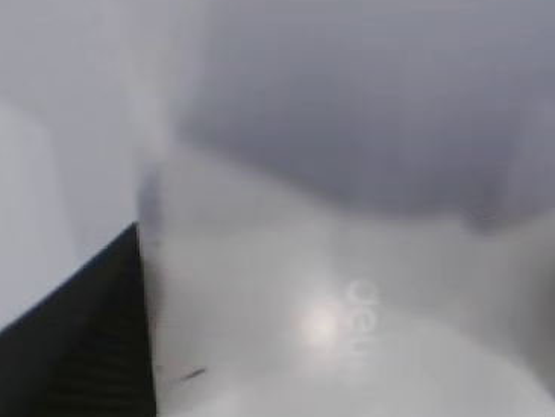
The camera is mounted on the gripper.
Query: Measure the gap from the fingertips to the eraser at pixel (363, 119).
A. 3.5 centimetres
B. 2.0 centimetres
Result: A.
